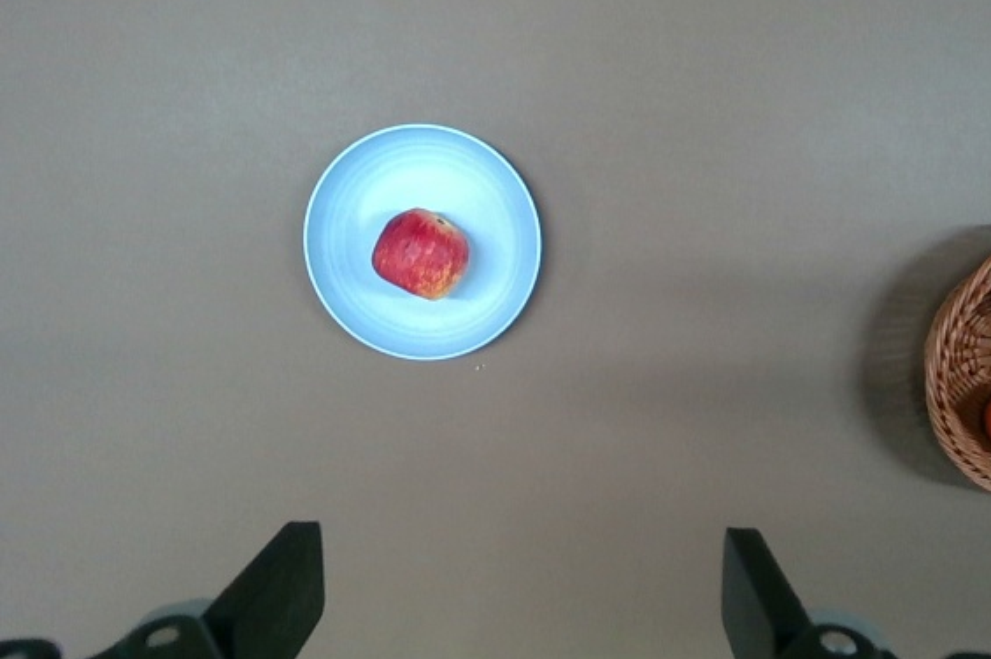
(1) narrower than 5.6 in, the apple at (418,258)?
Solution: Yep.
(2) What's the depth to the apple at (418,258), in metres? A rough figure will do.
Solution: 0.52 m.
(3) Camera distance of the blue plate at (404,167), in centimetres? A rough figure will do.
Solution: 57 cm.
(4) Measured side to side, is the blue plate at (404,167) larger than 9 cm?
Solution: Yep.
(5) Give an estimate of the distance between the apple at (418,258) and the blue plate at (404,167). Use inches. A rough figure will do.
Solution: 4 in.
